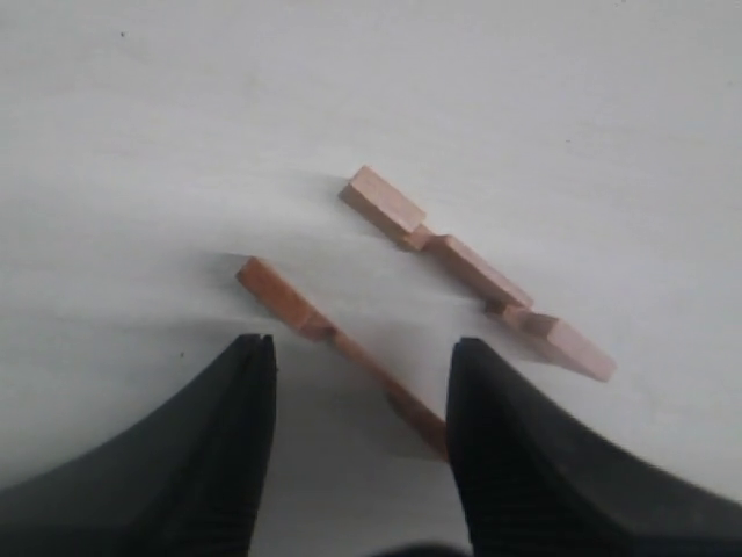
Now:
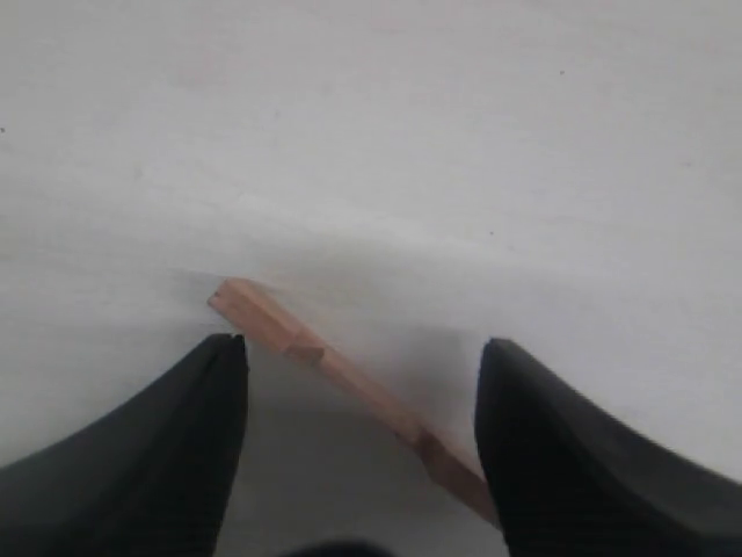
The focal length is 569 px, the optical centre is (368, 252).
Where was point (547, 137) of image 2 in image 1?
[617, 59]
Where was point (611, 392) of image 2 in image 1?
[669, 286]
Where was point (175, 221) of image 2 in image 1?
[287, 127]
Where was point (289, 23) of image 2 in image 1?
out of view
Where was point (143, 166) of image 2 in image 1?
[255, 74]
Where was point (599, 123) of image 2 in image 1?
[662, 48]
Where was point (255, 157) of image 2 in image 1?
[358, 69]
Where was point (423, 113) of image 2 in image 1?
[509, 32]
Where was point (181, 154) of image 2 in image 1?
[290, 64]
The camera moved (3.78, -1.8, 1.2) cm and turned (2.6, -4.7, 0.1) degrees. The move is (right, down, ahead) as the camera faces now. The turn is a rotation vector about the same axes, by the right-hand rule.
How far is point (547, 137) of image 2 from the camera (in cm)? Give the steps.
Same point in image 1: (617, 59)
Lens distortion: small
Without the rotation = (617, 59) rotated by (-2.6, 4.7, -0.1) degrees = (670, 80)
Parallax in x = 670 − 547 = 123 px
Pixels from centre = 670 − 368 = 302 px
Depth = (focal length × move right − pixels from centre × move ahead) / parallax = (569 × 3.78 − 302 × 1.2) / 123 = (2150.82 − 362.4) / 123 = 1788.42 / 123 = 14.5 cm
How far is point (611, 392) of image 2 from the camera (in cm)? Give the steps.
Same point in image 1: (669, 286)
Lens distortion: small
Without the rotation = (669, 286) rotated by (-2.6, 4.7, -0.1) degrees = (733, 314)
Parallax in x = 733 − 611 = 122 px
Pixels from centre = 733 − 368 = 365 px
Depth = (focal length × move right − pixels from centre × move ahead) / parallax = (569 × 3.78 − 365 × 1.2) / 122 = (2150.82 − 438) / 122 = 1712.82 / 122 = 14.0 cm
